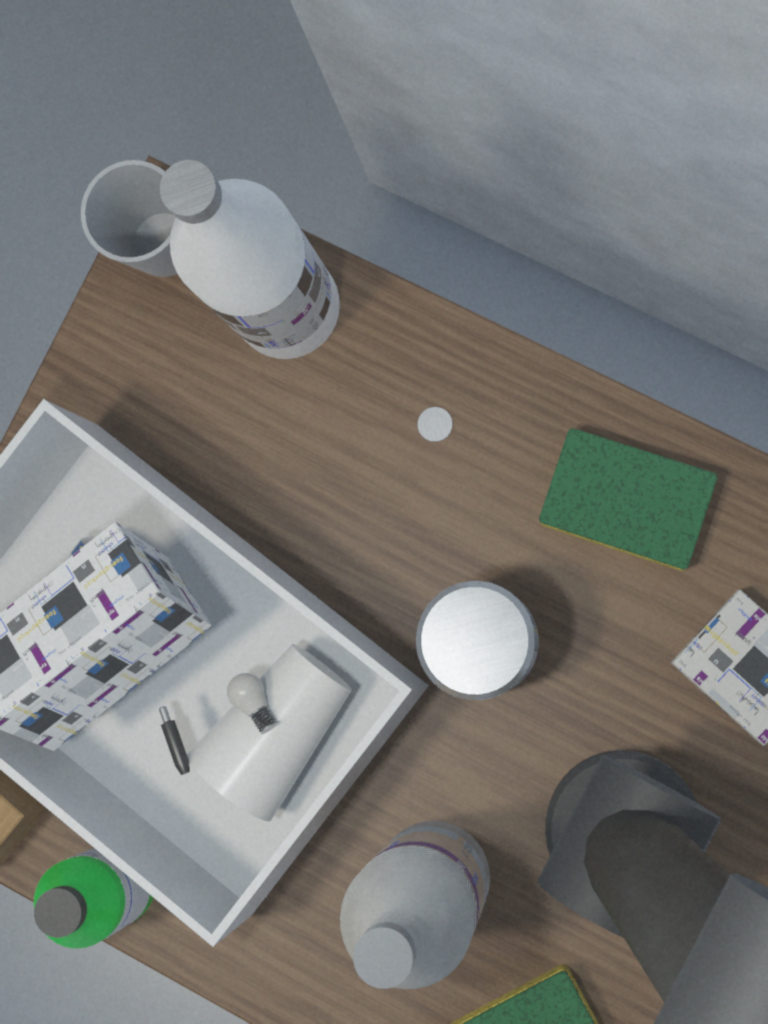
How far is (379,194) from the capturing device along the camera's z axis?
1.867 metres

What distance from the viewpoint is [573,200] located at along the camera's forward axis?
151.6cm

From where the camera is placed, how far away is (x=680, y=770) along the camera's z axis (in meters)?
1.114

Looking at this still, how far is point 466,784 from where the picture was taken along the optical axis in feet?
3.706

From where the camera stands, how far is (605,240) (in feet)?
5.250

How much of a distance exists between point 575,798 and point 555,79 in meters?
0.521

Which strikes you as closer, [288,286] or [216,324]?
[288,286]

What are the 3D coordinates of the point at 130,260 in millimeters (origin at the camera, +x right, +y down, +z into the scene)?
(-167, -166, 1095)

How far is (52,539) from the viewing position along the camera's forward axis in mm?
1174

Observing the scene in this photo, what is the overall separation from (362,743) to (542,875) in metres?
0.135

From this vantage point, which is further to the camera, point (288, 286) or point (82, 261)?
point (82, 261)

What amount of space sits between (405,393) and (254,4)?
2.994ft

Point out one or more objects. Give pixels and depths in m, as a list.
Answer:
- bottle (415, 906): 0.897 m
- sponge (627, 499): 1.106 m

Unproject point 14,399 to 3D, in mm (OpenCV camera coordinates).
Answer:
(-423, -129, 1896)

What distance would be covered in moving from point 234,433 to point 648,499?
0.293m

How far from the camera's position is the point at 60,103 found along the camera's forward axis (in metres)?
1.920

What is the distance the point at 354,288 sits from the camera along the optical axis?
116.7cm

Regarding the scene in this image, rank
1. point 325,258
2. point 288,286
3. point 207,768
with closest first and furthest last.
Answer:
point 288,286 → point 207,768 → point 325,258
